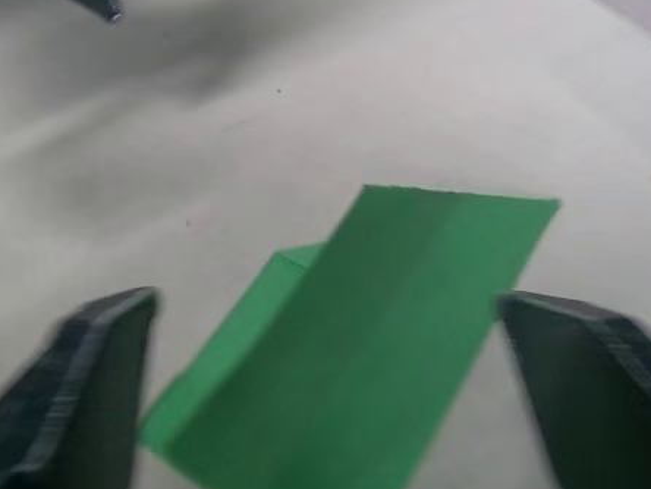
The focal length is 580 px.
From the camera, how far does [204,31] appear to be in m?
0.249

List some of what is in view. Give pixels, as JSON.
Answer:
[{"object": "paper", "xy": [340, 366]}]

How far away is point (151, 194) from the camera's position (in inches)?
8.10

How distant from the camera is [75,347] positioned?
0.072 metres

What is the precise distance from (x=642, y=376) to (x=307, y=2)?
0.766 feet

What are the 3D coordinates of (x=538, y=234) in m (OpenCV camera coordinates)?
(0.072, -0.003, 0.199)

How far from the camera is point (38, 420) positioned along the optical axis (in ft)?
0.199

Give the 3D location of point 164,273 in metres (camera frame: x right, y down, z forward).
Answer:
(-0.054, 0.010, 0.190)

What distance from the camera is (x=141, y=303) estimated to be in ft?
0.312

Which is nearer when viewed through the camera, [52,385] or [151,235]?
[52,385]

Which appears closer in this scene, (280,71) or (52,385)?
(52,385)

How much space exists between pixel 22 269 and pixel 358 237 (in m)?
0.115

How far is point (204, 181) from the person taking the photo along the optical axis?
20.9cm

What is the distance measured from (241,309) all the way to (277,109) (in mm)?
86

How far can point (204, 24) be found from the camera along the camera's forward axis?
25.2 centimetres

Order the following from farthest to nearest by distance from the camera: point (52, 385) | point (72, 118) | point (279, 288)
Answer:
point (72, 118)
point (279, 288)
point (52, 385)

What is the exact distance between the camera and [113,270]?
0.190 meters

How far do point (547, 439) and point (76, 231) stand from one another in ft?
0.547
